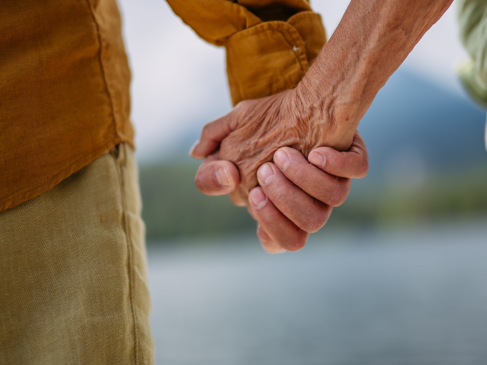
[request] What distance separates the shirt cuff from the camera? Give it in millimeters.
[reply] 433
